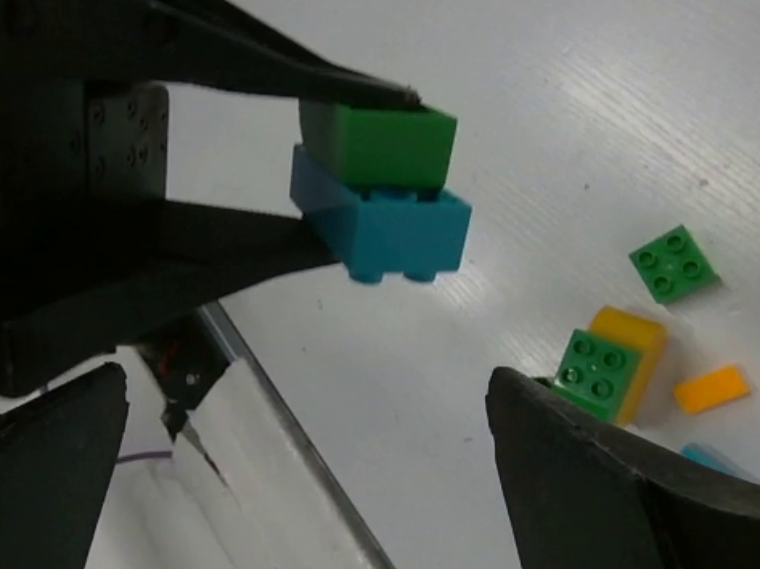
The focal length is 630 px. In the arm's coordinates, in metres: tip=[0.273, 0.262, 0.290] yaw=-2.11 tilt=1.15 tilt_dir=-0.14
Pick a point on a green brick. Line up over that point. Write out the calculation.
Green brick: pixel (370, 147)
Going straight down, the gripper lands at: (608, 380)
Error right in the picture ≈ 0.007 m, after correcting for the viewing angle (in raw pixels, the point is left of the landing spot)
Error up in the picture ≈ 0.060 m
Picture right, in the arm's axes = (cos(yaw), sin(yaw)) = (cos(-2.11), sin(-2.11)) = (-0.513, -0.858)
Picture up, in the arm's axes = (-sin(yaw), cos(yaw)) = (0.858, -0.513)
Move = error right × picture right + error up × picture up = 0.007 × (-0.513, -0.858) + 0.060 × (0.858, -0.513) = (0.048, -0.037) m
Goal = tip + move = (0.273, 0.262) + (0.048, -0.037) = (0.321, 0.225) m
Distance to move = √(0.048² + (-0.037)²) = 0.061 m
Lined up before moving (within 0.02 m)? 0.061 ≥ 0.02, so no
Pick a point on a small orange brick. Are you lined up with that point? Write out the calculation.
Small orange brick: pixel (723, 384)
Going straight down, the gripper lands at: (608, 380)
Error right in the picture ≈ 0.043 m
Error up in the picture ≈ -0.002 m
Picture right, in the arm's axes = (cos(yaw), sin(yaw)) = (cos(-2.11), sin(-2.11)) = (-0.513, -0.858)
Picture up, in the arm's axes = (-sin(yaw), cos(yaw)) = (0.858, -0.513)
Move = error right × picture right + error up × picture up = 0.043 × (-0.513, -0.858) + (-0.002) × (0.858, -0.513) = (-0.024, -0.036) m
Goal = tip + move = (0.273, 0.262) + (-0.024, -0.036) = (0.249, 0.226) m
Distance to move = √((-0.024)² + (-0.036)²) = 0.043 m
Lined up (within 0.02 m)? 0.043 ≥ 0.02, so no
